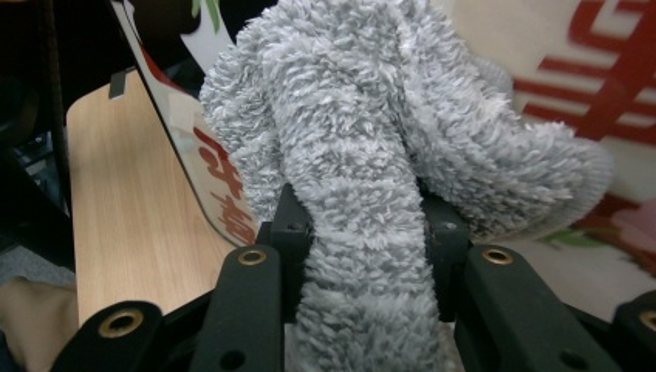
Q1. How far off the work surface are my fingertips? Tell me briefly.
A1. The tips are 15.9 cm up.

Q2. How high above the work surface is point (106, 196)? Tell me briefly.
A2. It's 0.0 cm up.

